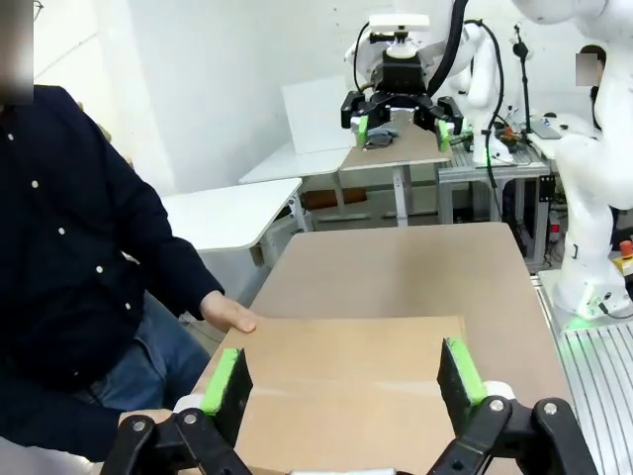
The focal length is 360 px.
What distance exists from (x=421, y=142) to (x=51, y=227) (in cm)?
189.6

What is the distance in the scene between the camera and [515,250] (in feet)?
2.425

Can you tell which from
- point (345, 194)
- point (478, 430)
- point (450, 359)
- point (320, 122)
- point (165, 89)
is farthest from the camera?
point (345, 194)

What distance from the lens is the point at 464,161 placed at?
1.723 m

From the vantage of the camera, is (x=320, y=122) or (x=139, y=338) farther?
(x=320, y=122)

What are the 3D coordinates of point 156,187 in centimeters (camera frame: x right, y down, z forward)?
(-87.6, -30.5, 182.1)

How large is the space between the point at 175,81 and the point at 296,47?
1.522 meters

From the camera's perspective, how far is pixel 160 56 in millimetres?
1597

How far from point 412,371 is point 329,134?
1928 millimetres

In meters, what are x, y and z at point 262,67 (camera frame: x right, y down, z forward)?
(-0.455, -1.478, 2.760)

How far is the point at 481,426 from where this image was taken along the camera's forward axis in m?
0.084

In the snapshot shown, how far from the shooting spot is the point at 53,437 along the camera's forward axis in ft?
1.128

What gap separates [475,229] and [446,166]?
96.2cm

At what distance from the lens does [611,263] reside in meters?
0.629

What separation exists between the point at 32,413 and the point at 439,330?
0.578m

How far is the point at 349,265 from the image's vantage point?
2.720ft

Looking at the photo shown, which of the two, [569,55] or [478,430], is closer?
[478,430]

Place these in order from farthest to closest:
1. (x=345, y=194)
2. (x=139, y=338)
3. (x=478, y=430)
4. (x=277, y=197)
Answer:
(x=345, y=194) → (x=277, y=197) → (x=139, y=338) → (x=478, y=430)

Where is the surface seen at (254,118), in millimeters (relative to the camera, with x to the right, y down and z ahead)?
(-475, -958, 2619)

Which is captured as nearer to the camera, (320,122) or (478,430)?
(478,430)

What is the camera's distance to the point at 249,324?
534 millimetres

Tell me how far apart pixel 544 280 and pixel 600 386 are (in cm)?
34.8

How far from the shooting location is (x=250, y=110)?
2564 mm
